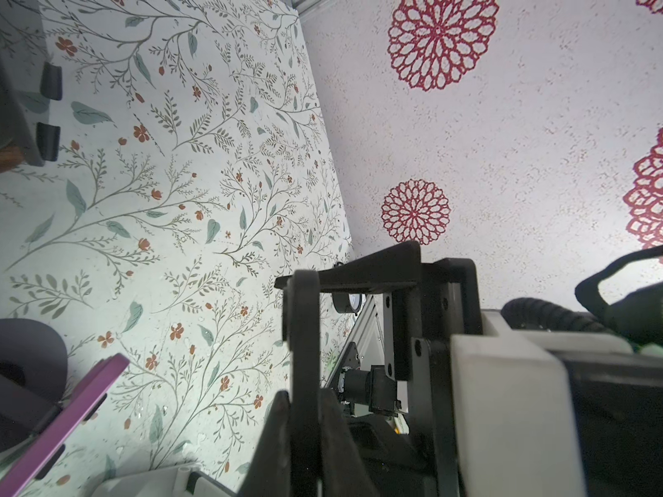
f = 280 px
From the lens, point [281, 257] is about 0.48 metres away.
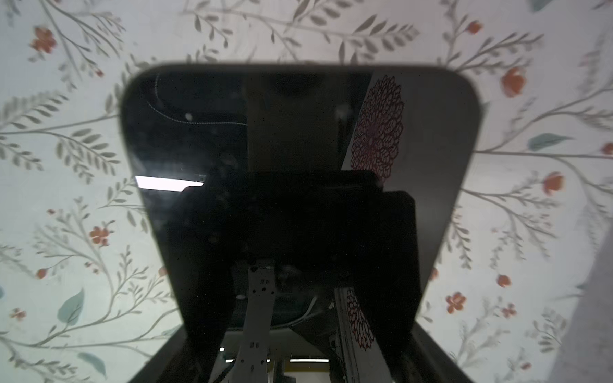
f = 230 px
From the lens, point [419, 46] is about 0.14 metres away.
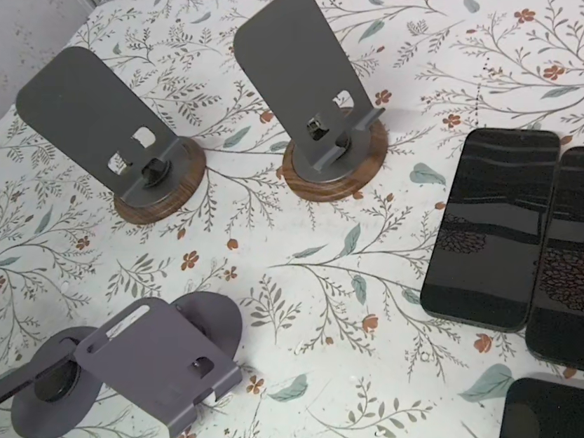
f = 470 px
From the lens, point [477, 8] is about 0.43 metres away.
